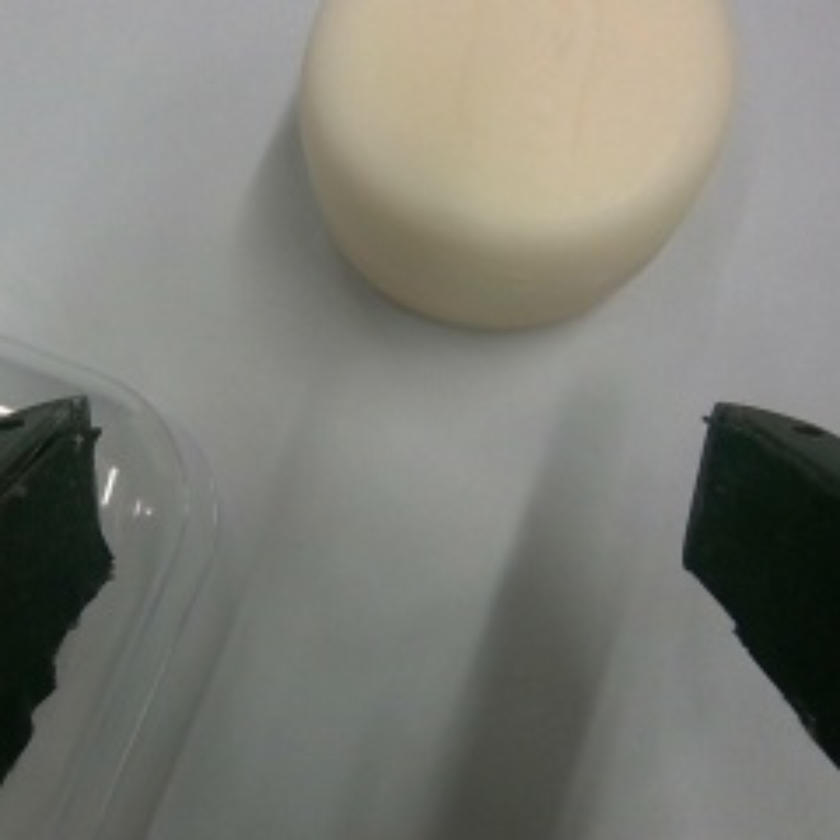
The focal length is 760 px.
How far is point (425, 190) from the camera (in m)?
0.10
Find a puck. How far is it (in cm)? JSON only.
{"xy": [519, 155], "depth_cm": 10.3}
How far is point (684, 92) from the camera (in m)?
0.10
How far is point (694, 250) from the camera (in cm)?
13.9
